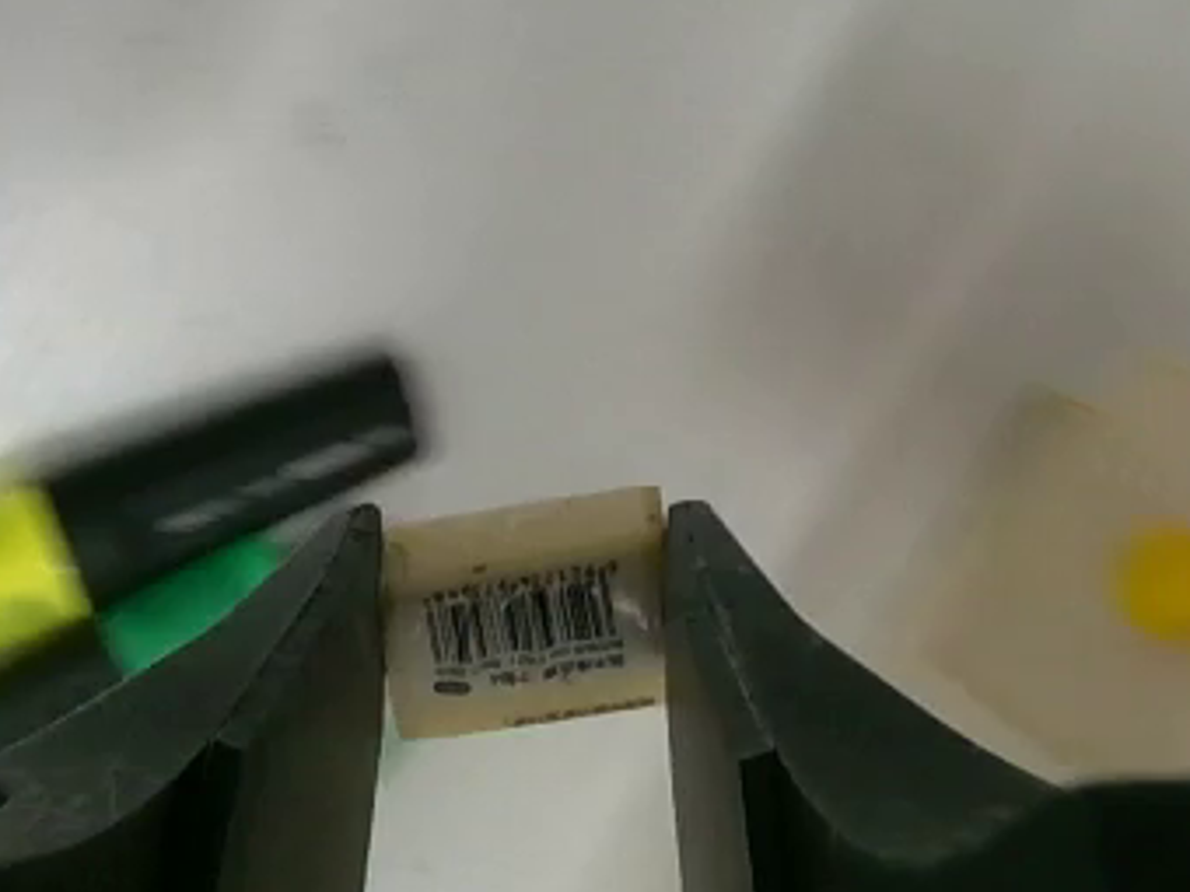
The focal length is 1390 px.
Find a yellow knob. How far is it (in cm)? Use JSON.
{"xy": [1174, 578], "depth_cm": 22.2}
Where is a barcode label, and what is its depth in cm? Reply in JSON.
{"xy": [526, 610], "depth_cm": 14.1}
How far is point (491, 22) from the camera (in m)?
0.27
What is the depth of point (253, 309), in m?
0.26
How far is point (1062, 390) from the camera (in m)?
0.37
